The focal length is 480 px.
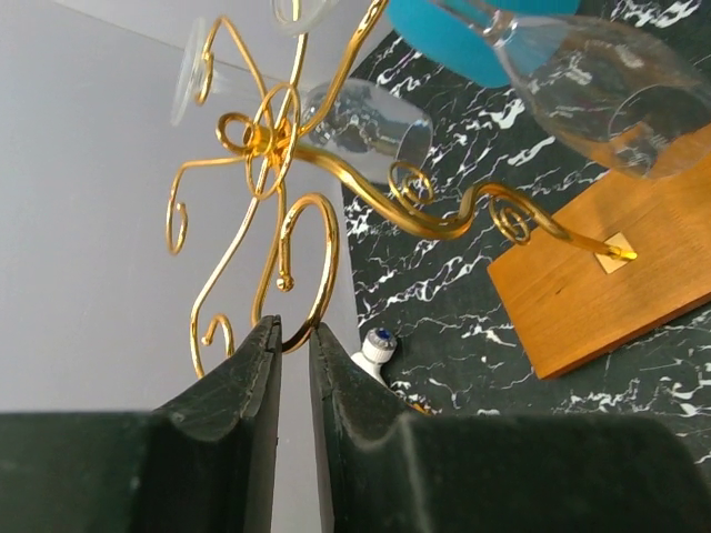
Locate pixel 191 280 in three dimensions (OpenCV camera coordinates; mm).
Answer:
(-200, 17, 566)

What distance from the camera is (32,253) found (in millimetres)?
470

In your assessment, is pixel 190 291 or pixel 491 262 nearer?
pixel 491 262

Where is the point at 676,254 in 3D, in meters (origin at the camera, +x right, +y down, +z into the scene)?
(0.228, -0.008, 0.369)

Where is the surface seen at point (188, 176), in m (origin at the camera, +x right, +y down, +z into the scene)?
(-0.220, -0.119, 0.611)

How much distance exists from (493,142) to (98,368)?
0.481 meters

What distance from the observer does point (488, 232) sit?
52.4cm

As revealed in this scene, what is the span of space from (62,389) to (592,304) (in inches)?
19.37

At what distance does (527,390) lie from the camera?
467 millimetres

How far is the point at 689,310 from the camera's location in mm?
369

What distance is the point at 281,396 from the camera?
0.585m

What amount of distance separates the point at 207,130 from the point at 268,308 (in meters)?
0.263

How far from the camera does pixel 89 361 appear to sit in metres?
0.468

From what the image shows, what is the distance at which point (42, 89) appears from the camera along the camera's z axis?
529 mm

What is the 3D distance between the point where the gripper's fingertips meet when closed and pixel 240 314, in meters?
0.462

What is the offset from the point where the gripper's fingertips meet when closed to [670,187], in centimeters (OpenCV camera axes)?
(24.8, -7.7, 22.9)

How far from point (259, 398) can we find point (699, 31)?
461 millimetres

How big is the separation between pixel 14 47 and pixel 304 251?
438 millimetres

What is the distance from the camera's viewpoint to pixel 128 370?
0.488 meters

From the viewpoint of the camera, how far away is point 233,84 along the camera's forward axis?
70.4 centimetres

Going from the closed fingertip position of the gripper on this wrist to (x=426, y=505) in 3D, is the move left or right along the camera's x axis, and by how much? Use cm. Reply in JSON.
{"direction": "right", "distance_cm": 2.4}

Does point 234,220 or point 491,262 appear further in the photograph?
point 234,220

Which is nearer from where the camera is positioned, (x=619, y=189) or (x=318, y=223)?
(x=619, y=189)

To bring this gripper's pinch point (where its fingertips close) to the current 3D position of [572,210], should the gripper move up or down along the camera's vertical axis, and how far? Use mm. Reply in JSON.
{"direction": "up", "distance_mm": 67}

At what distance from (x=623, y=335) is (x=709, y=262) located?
0.250 feet

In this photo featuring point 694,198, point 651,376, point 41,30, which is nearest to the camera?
point 694,198

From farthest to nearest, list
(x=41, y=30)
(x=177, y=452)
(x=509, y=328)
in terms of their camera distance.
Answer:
(x=41, y=30) > (x=509, y=328) > (x=177, y=452)
